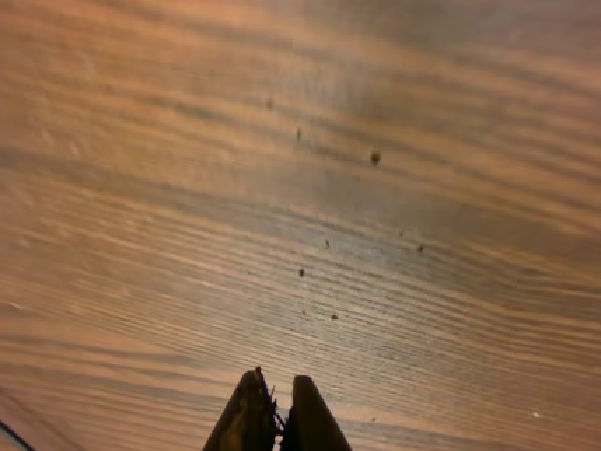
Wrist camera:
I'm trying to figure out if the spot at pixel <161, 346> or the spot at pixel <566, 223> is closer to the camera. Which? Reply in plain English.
The spot at pixel <566, 223>, by the look of it.
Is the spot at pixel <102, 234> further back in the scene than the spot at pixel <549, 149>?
Yes.
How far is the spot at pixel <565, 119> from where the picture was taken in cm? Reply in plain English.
I'd estimate 15.8 cm.
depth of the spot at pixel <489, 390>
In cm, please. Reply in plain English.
It's about 20.2 cm away.
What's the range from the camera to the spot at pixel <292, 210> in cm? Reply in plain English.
Around 18.8 cm.
